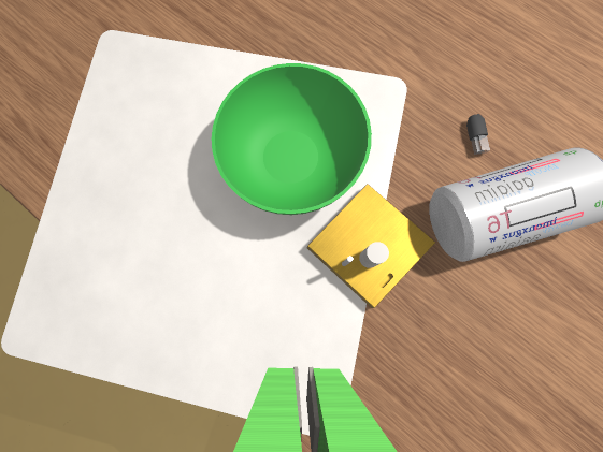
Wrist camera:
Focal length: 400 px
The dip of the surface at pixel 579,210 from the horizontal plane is 39°.
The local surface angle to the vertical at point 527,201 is 86°.
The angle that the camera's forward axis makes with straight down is 12°.
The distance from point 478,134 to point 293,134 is 17.2 centimetres.
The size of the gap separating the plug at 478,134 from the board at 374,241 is 9.3 centimetres.
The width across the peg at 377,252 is 1.8 centimetres.
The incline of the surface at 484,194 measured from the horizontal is 22°.
